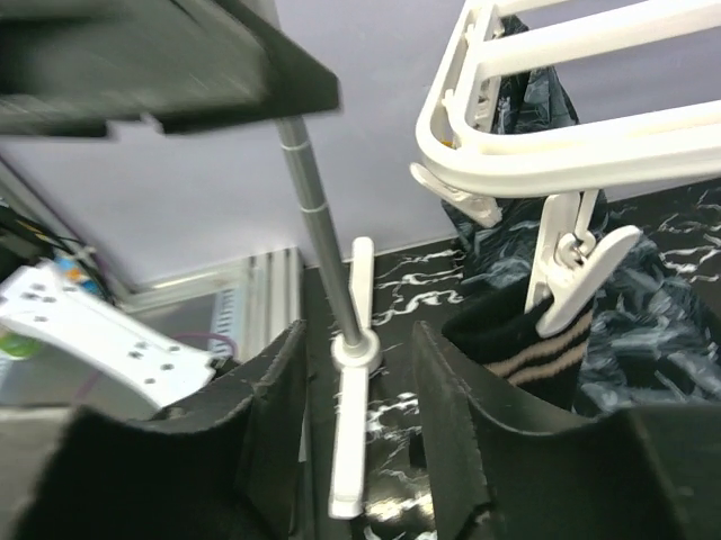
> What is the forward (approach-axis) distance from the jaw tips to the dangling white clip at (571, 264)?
Close to 0.038 metres.
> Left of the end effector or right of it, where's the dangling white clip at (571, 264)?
From what I can see, right.
